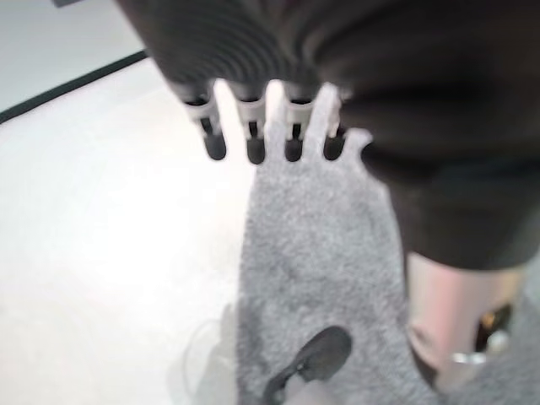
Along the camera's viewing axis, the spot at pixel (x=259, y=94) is 11.1 centimetres out.
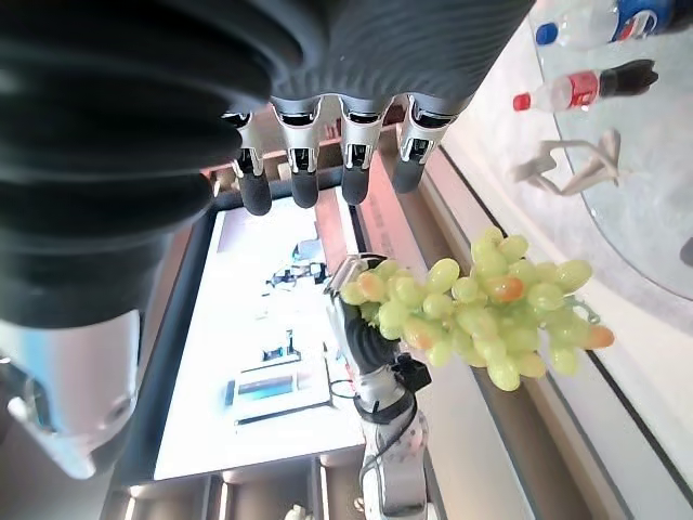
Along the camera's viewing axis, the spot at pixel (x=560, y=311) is 21.8 centimetres out.
